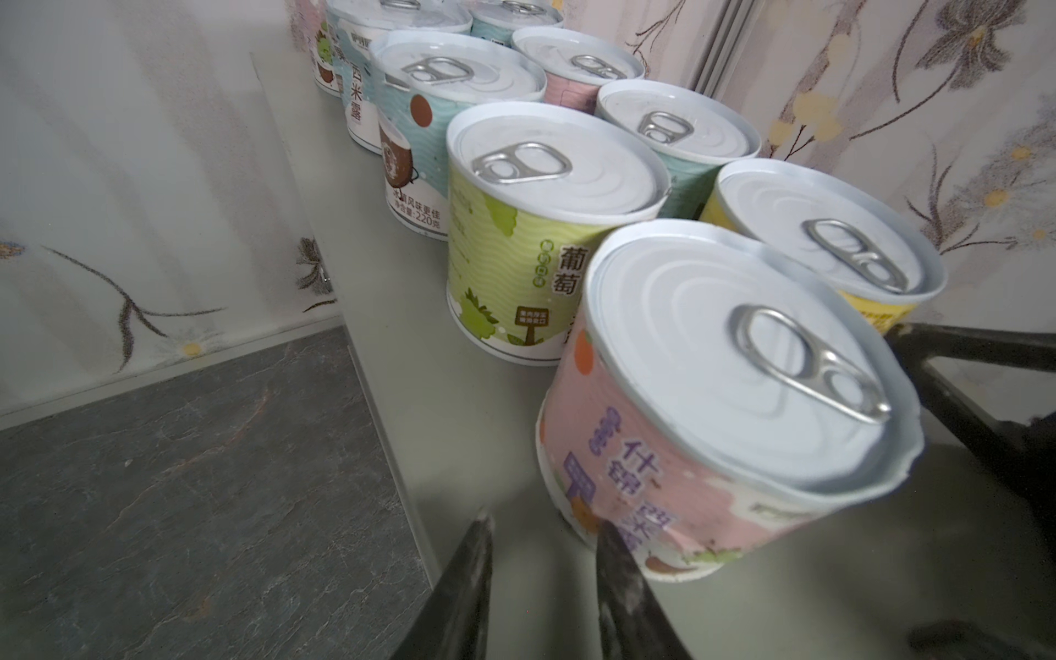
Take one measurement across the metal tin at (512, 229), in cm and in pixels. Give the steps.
Actual size ≈ 9.0 cm
Opposite edges: (454, 316), (589, 115)
Size in pixels = √((589 − 454)² + (316 − 115)²) = 242 px
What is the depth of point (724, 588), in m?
0.10
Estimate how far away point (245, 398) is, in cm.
46.6
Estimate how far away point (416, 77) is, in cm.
14.3
